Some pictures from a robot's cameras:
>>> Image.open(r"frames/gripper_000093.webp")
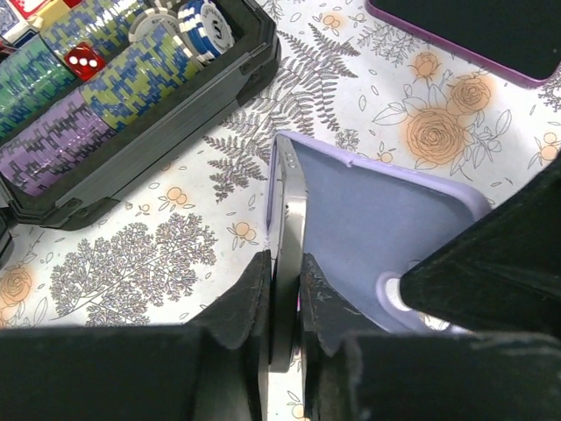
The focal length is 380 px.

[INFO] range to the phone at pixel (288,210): 11.0cm
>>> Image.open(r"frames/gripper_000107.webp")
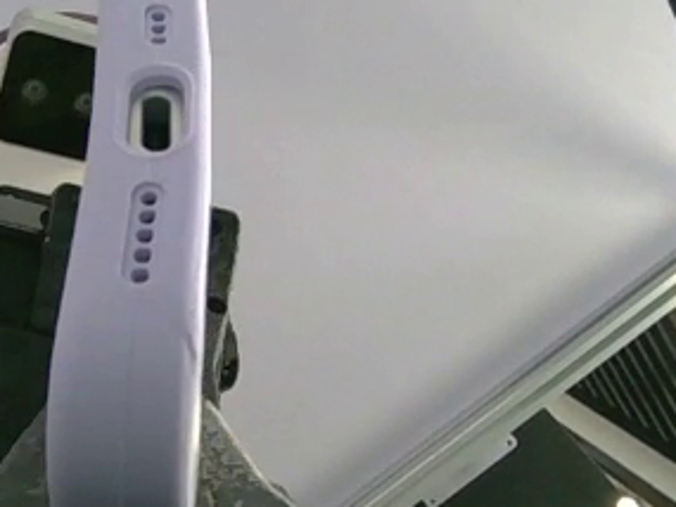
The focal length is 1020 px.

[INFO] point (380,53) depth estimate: 84.6cm
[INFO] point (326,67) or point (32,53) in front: point (32,53)
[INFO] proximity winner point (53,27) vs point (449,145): point (53,27)
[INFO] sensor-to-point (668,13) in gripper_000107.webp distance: 92.4cm
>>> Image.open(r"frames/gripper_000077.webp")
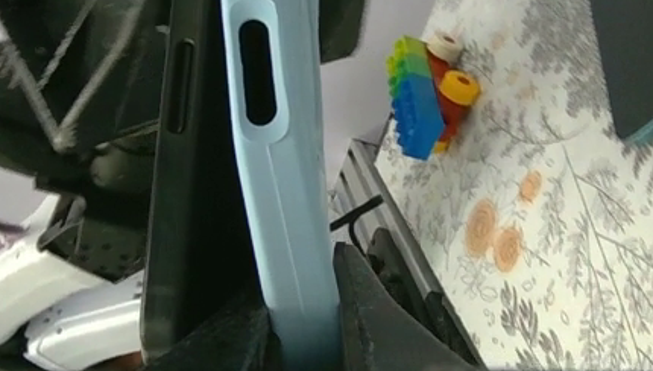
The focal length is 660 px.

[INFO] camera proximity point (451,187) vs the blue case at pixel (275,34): the blue case at pixel (275,34)
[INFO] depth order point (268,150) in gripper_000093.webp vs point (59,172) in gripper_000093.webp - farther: point (268,150) in gripper_000093.webp
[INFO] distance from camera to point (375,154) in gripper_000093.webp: 26.9cm
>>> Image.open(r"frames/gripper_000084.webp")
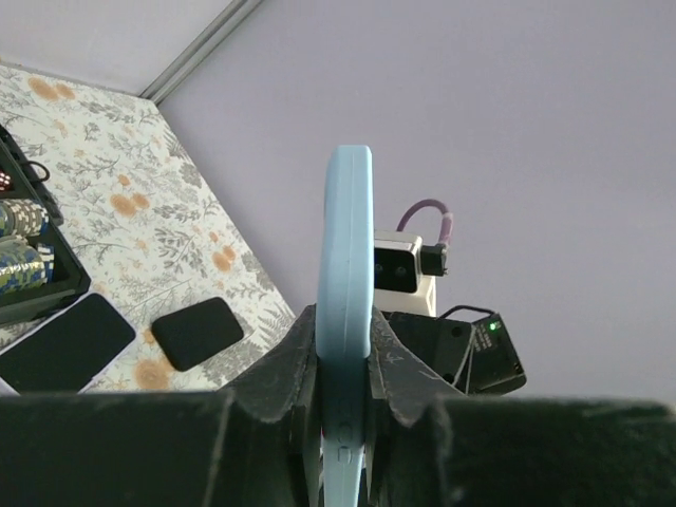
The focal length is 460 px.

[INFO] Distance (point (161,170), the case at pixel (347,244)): 76.2cm
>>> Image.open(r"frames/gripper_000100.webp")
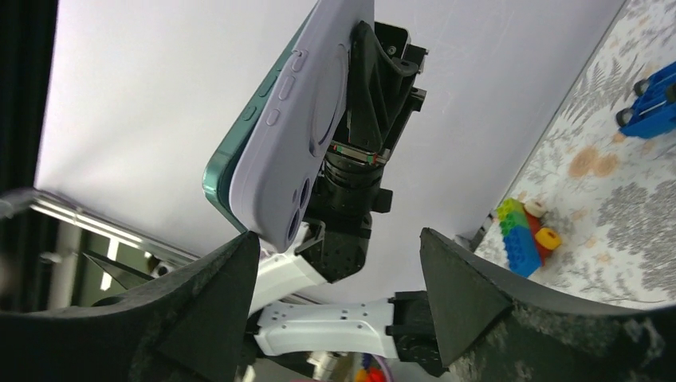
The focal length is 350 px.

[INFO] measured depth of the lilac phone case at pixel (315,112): 14.7cm
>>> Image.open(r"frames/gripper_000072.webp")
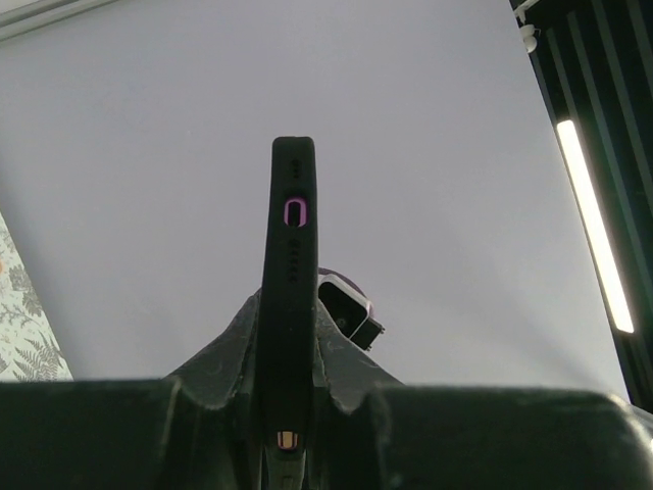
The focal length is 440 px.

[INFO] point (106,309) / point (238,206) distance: 29.1cm
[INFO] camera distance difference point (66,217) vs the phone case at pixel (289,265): 61.5cm
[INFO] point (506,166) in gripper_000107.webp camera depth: 91.3cm
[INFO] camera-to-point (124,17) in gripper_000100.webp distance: 65.2cm
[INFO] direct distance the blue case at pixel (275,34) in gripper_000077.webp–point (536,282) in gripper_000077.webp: 28.5cm
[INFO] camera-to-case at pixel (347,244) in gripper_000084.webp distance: 10.5cm
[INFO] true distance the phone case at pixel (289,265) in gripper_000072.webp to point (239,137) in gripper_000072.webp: 69.2cm
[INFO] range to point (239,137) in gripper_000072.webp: 74.8cm
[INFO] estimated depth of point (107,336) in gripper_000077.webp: 51.9cm
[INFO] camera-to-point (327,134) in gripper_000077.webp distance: 79.0cm
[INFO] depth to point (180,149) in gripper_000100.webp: 73.4cm
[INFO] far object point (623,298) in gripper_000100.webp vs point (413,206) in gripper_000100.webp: point (413,206) in gripper_000100.webp
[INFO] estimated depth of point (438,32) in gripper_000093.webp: 27.2cm
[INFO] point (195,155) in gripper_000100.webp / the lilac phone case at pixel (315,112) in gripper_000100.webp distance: 66.3cm
